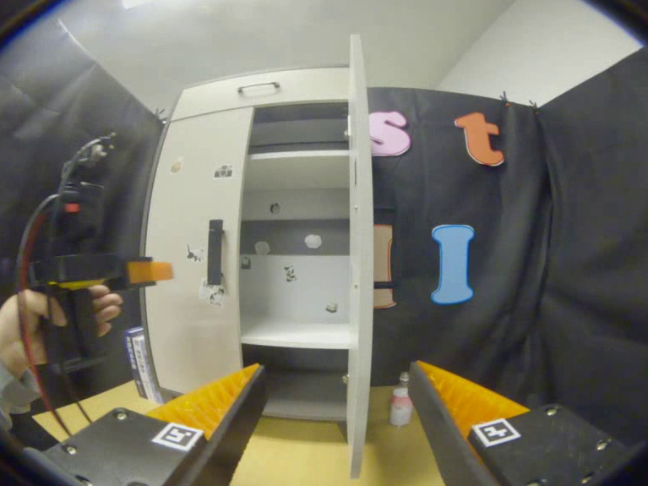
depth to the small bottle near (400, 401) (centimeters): 63.0
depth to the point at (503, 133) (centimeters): 82.8
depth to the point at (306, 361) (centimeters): 83.5
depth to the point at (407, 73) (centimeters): 178.5
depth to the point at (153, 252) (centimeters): 52.2
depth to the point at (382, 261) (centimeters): 88.4
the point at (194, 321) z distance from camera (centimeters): 51.8
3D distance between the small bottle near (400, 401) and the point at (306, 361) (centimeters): 35.2
